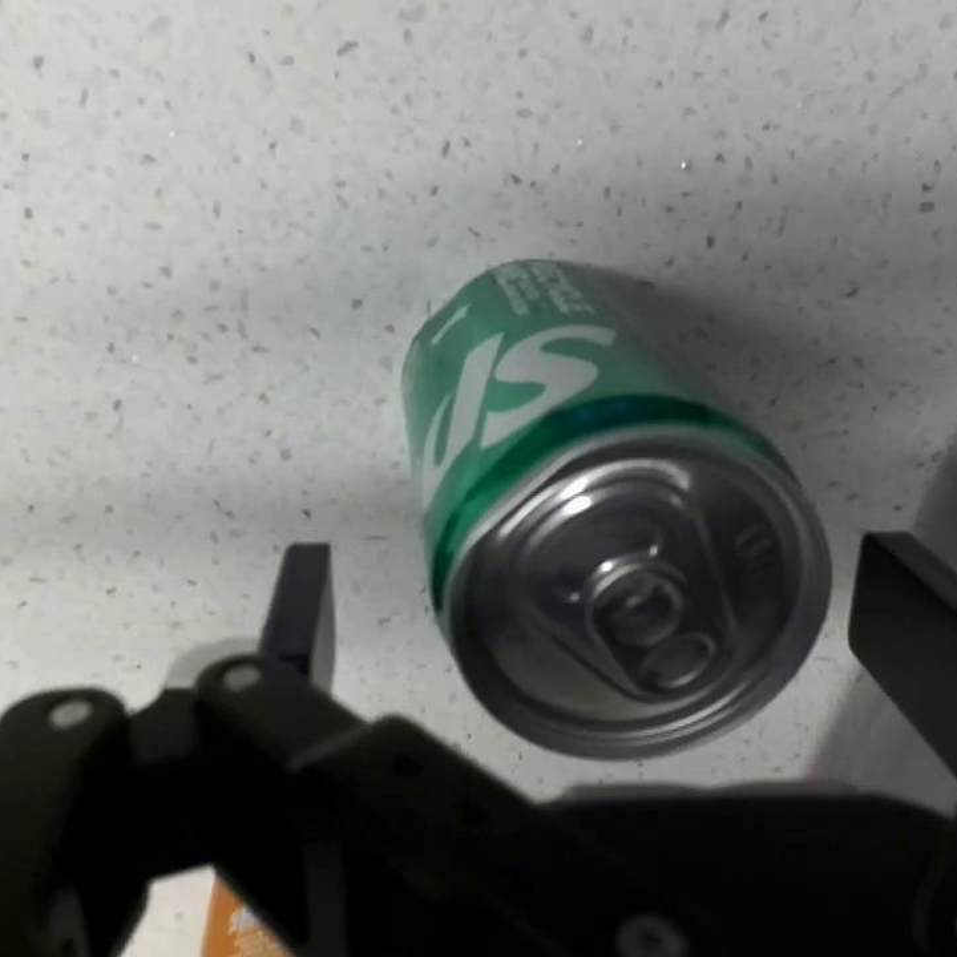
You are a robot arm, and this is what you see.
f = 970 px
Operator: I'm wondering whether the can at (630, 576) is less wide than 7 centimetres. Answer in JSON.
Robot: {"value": true}
